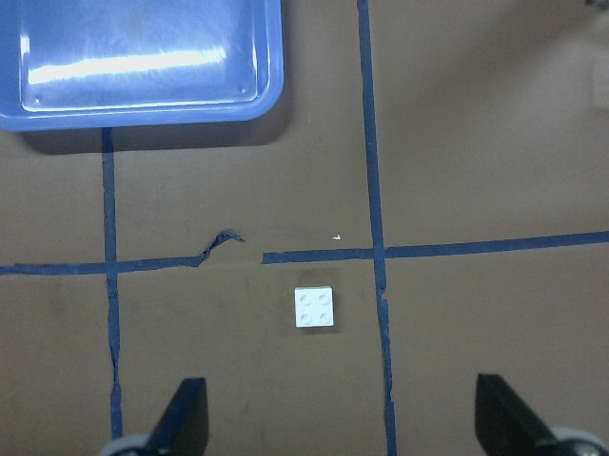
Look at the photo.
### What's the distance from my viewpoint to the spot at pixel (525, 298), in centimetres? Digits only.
38.9

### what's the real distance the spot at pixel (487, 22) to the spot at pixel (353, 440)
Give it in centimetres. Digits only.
39.6

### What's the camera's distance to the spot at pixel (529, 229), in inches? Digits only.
15.5

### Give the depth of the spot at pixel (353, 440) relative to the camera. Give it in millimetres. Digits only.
380

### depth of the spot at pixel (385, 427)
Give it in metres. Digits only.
0.381

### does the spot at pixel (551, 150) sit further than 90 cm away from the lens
no

